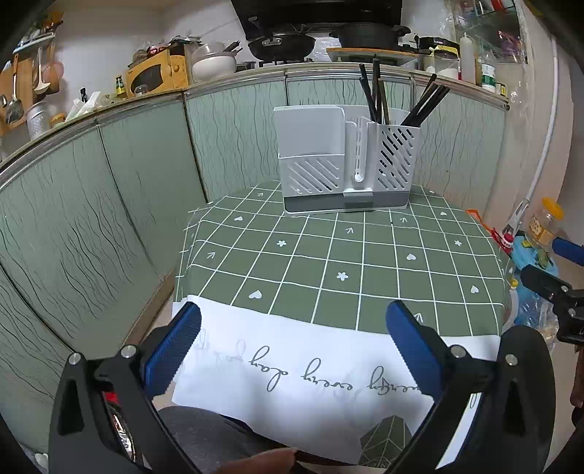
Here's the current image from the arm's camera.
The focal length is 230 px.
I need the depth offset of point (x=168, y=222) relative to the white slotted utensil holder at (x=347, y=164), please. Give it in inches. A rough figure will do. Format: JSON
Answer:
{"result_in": 19}
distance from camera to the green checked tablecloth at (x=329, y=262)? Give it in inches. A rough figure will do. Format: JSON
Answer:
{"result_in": 12}
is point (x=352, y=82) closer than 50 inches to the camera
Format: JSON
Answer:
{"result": true}
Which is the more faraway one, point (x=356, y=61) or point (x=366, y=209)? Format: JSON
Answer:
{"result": "point (x=356, y=61)"}
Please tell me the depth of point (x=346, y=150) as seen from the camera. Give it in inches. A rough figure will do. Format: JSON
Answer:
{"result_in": 13}
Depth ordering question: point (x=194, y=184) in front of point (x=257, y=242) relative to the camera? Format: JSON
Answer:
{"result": false}
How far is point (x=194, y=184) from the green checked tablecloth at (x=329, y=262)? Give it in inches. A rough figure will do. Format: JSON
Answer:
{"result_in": 35}
